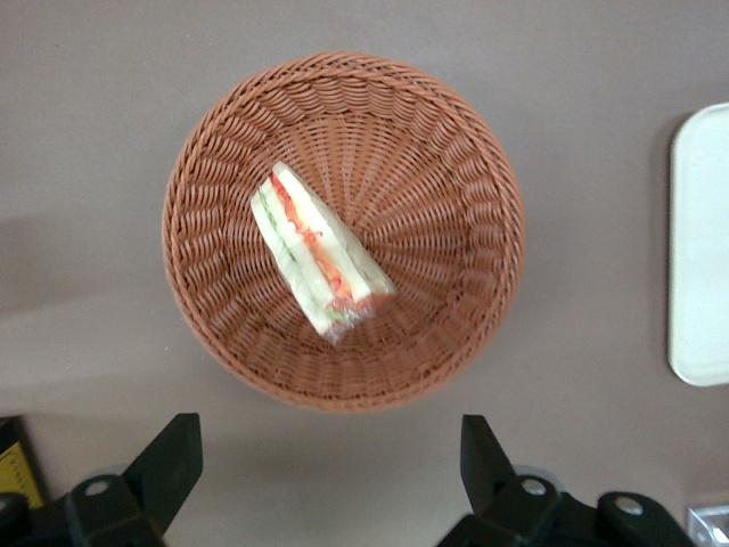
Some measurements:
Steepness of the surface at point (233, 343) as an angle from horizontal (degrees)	62
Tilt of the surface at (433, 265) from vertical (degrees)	89
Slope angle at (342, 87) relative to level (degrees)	64
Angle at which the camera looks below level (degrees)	76
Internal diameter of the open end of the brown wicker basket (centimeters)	27.3
